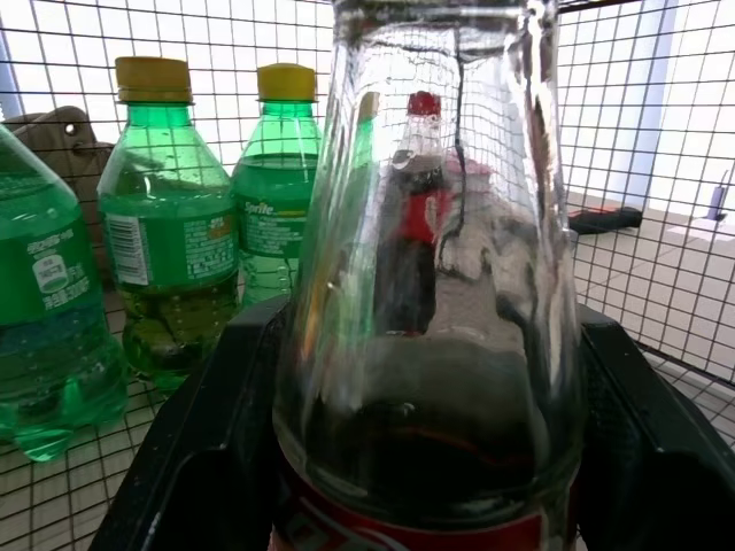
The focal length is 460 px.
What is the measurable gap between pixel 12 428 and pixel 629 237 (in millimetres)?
586

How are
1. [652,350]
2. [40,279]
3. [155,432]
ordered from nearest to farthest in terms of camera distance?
[155,432] < [40,279] < [652,350]

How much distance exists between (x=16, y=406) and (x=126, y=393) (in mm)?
49

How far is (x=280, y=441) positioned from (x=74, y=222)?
17.4 cm

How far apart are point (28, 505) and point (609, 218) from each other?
587mm

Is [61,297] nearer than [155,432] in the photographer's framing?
No

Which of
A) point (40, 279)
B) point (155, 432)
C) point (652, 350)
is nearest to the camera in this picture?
point (155, 432)

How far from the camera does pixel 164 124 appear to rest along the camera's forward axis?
0.20 meters

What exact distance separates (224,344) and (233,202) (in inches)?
6.91

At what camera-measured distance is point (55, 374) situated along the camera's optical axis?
19.5 cm

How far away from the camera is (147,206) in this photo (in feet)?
0.65

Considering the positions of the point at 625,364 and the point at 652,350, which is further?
the point at 652,350

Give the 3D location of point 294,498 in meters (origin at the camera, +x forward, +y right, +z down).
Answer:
(0.060, -0.010, 0.030)

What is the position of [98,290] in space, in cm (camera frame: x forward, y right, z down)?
(20.6, -12.4, 0.7)

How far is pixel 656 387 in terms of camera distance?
0.06m

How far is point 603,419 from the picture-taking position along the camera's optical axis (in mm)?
62

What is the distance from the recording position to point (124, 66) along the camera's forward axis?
194 millimetres

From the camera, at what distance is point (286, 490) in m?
0.06

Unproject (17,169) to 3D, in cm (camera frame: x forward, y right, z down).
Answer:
(17.7, -13.9, -4.3)

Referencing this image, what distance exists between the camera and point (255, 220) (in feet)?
0.78

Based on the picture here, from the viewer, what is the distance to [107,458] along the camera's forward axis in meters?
0.21

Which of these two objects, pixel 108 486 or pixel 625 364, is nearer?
pixel 625 364
